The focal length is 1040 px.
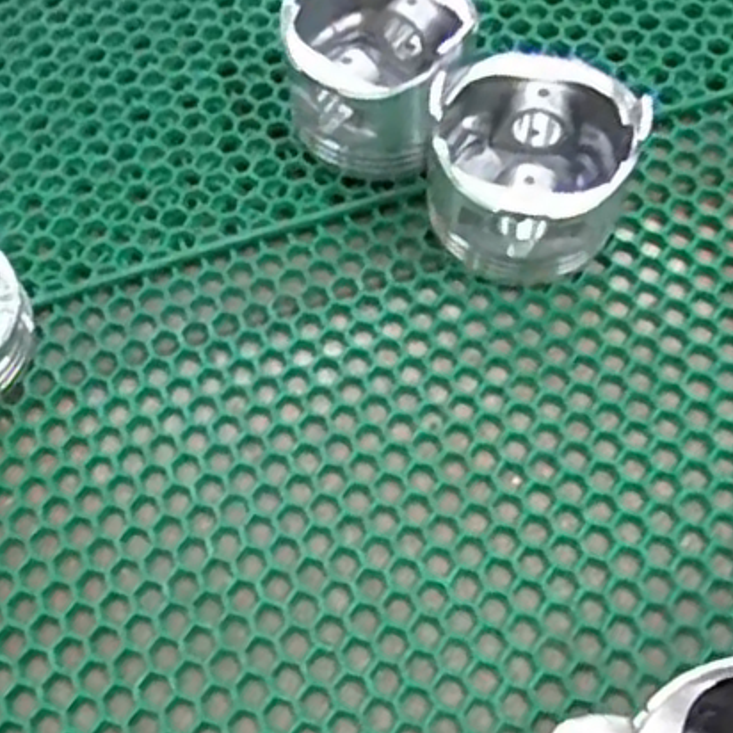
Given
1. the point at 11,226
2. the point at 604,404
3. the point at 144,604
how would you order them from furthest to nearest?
the point at 11,226
the point at 604,404
the point at 144,604

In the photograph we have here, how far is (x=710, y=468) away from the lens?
356mm

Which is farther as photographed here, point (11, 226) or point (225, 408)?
point (11, 226)

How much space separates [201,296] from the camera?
0.40 meters

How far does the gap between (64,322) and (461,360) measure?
0.15 meters

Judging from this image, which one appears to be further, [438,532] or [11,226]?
[11,226]

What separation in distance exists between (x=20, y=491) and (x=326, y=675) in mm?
127

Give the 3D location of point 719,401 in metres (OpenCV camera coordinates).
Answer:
(0.125, 0.013, 0.369)

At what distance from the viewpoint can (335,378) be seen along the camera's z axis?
0.38 metres

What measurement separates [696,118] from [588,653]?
0.759 feet

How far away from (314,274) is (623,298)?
11.7 cm

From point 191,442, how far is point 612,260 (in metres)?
0.17

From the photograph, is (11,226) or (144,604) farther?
(11,226)

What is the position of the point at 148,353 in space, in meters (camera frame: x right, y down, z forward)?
(-0.081, -0.004, 0.386)

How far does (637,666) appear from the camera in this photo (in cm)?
32.0

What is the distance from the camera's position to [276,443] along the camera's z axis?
1.202ft

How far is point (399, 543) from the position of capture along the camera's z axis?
345 mm

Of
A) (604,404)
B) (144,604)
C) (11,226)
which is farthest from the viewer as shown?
(11,226)

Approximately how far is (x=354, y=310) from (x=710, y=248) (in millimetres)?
139

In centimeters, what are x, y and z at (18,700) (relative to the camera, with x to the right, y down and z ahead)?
(-11.1, 10.7, 32.2)

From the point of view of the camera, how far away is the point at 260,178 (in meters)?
0.42

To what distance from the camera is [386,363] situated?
15.07 inches

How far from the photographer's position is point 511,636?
32.7 cm
